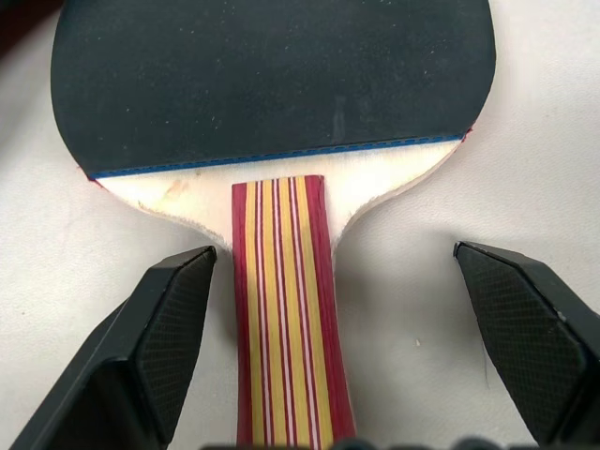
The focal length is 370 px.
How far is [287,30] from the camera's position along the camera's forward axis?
0.114 m

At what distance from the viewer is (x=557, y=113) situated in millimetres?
120

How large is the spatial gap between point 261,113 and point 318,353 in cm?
6.8

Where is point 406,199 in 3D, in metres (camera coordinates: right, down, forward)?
(0.033, -0.008, 0.110)

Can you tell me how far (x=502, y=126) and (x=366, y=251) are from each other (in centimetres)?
6.3

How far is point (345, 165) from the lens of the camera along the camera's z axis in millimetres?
104

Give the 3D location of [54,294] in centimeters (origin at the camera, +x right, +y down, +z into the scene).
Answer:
(-7.3, 2.1, 11.1)

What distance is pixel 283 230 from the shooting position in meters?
0.094

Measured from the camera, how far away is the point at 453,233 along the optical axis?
0.110 m

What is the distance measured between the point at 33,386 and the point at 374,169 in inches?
4.46

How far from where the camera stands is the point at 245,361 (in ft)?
0.279

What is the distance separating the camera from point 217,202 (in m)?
0.102

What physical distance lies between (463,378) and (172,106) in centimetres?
11.0

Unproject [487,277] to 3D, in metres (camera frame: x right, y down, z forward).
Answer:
(0.046, 0.012, 0.087)

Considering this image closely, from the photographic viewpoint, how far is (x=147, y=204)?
4.14 inches

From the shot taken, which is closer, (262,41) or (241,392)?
(241,392)

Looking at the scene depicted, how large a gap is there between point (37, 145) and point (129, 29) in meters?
0.051

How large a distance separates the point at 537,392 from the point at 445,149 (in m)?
0.065

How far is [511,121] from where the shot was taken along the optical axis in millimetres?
121
